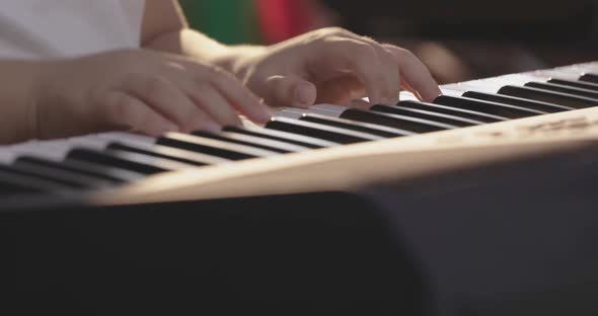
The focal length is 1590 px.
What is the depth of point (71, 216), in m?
0.744
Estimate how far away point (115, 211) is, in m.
0.748
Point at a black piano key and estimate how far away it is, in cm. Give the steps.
Pixel: (84, 169)
Opposite edges: (17, 158), (140, 178)
Size in pixels = sqrt((140 - 17)^2 + (178 - 158)^2) = 125 px
Real size ≈ 6.5 cm
Depth = focal length * real size / size in pixels = 1590 * 6.5 / 125 = 82.7 cm
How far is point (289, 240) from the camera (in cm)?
75.0
